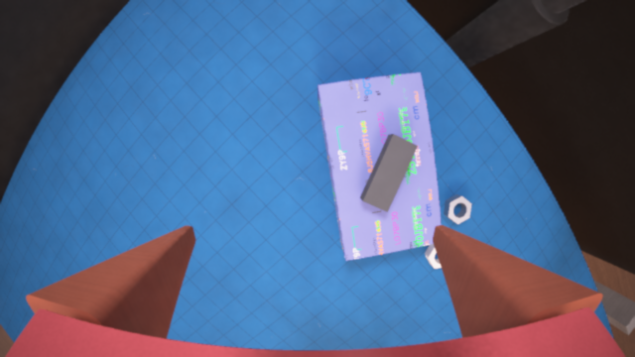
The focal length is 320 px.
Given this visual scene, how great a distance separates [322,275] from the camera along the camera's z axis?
1.322 ft

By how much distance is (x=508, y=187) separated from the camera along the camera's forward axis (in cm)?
39.2

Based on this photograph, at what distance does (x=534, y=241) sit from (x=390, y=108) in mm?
324

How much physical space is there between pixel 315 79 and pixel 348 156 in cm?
12.1

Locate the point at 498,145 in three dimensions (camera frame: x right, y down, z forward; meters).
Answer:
(0.250, -0.046, 0.386)

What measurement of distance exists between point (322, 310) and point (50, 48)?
2.034 feet

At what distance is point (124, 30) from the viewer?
365 millimetres

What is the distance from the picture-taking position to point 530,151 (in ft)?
3.055

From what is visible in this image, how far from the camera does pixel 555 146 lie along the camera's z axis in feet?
2.541

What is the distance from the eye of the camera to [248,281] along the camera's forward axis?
404mm

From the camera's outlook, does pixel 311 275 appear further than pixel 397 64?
Yes

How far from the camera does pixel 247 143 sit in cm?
38.4

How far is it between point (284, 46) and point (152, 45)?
187mm

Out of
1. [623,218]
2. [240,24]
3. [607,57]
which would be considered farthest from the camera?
[623,218]

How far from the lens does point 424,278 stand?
1.328 feet

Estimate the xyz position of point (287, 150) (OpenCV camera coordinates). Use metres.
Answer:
(-0.037, -0.035, 0.385)

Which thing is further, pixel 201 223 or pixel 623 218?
pixel 623 218
